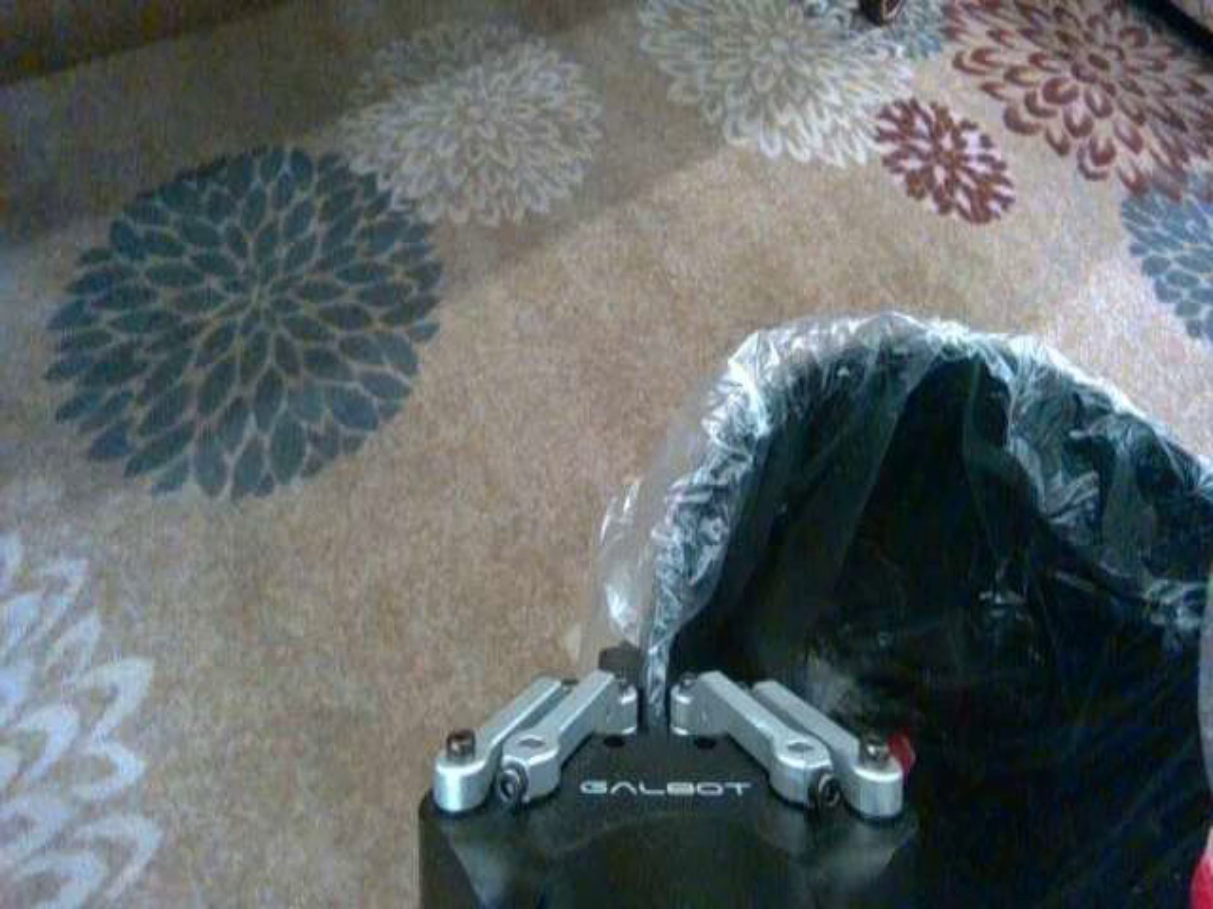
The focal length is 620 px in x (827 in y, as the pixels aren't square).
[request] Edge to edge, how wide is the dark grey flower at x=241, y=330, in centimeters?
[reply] About 34.7 centimeters, judging by the image.
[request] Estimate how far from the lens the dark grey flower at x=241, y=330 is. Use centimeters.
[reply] Depth: 61.6 centimeters.
